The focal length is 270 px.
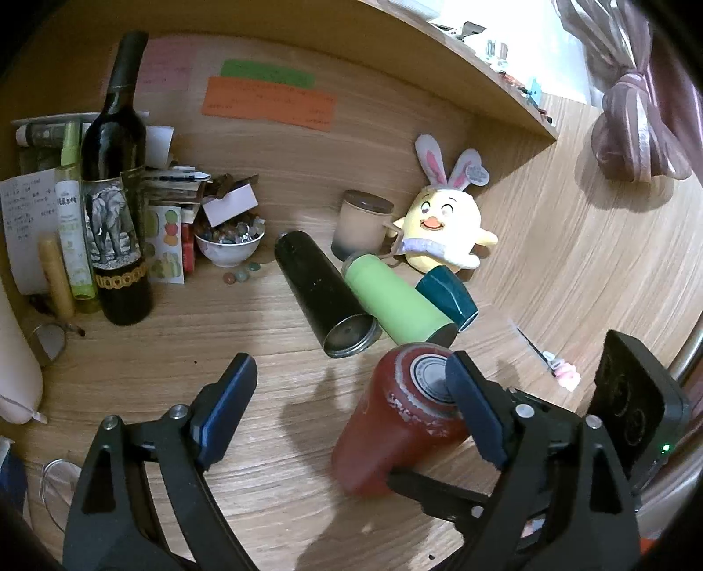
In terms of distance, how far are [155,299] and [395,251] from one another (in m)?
0.374

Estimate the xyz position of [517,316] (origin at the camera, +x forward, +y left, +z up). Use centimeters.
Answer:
(45.0, -32.3, -6.1)

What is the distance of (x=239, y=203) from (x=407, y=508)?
15.45 inches

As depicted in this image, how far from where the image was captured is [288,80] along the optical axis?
0.316 metres

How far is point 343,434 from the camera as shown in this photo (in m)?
0.149

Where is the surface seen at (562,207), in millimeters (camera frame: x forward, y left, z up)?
(351, -369, 137)

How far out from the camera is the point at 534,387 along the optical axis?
31.4 cm

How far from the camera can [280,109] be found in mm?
342

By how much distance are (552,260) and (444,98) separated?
14.34 inches

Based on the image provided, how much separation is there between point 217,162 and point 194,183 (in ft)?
0.406

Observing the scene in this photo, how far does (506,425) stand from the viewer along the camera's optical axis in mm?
64

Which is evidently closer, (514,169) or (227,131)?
(227,131)

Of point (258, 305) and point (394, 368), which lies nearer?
point (394, 368)

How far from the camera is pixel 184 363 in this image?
0.715 ft

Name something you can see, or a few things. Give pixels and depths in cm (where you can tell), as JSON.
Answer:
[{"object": "bowl", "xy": [226, 249], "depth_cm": 33.0}, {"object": "green tumbler", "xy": [396, 303], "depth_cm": 31.4}, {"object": "black tumbler", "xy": [325, 294], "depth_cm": 28.5}, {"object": "teal cup", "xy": [448, 294], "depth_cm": 36.9}, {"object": "beige mug", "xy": [362, 225], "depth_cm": 43.4}, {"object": "wine bottle", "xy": [117, 185]}]

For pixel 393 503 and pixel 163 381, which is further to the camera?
pixel 163 381

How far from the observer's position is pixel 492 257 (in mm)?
499

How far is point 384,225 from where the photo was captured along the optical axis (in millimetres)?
440
